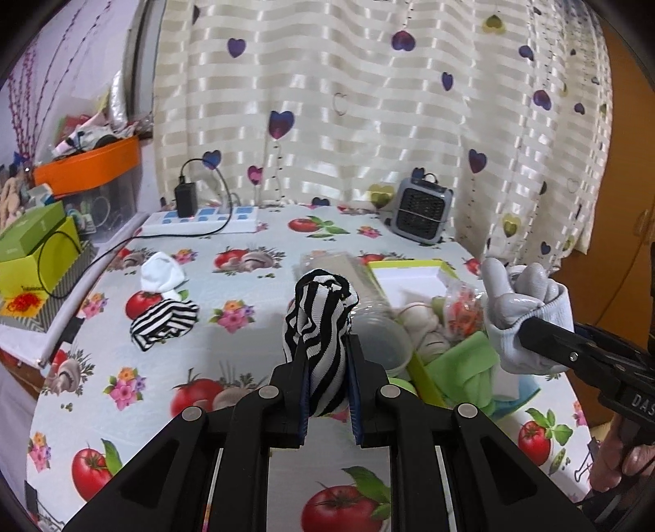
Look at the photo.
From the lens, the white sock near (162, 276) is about 29.6 cm away.
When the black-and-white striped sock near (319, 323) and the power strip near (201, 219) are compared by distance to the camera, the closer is the black-and-white striped sock.
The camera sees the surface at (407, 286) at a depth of 38.7 cm.
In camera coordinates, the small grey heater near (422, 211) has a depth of 48.7 cm.
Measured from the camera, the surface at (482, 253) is 60.5 cm away.
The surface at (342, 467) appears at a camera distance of 17.5 cm.
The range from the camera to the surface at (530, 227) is 71.6 cm.
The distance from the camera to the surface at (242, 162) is 50.8 cm.
